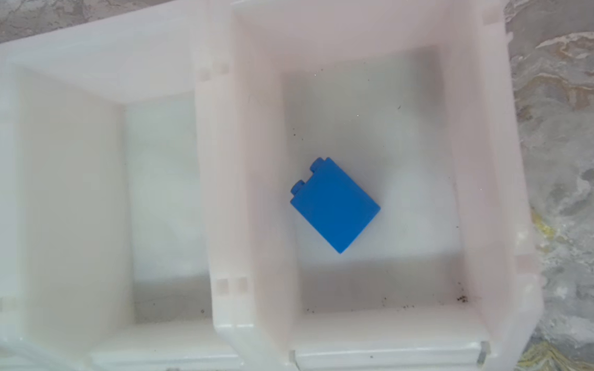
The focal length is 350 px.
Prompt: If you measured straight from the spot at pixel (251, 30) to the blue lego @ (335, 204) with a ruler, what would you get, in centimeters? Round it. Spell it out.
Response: nine centimetres

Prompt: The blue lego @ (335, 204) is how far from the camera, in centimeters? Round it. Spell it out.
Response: nineteen centimetres

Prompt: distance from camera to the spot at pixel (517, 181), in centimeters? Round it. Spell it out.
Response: thirteen centimetres

